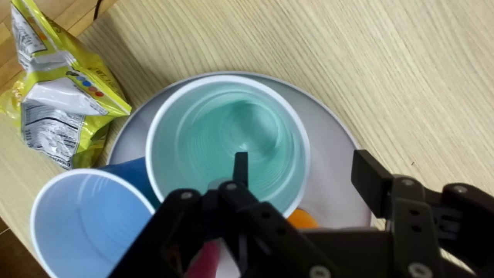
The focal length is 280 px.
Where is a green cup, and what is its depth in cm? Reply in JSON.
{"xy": [225, 116], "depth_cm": 25.2}
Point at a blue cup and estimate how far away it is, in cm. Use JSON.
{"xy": [95, 205], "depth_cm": 22.3}
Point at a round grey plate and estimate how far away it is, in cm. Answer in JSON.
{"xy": [332, 202], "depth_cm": 27.8}
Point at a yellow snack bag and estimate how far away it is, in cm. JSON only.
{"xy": [64, 101], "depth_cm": 21.5}
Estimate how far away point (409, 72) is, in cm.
25.0
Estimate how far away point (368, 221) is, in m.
0.277
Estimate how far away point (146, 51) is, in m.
0.276
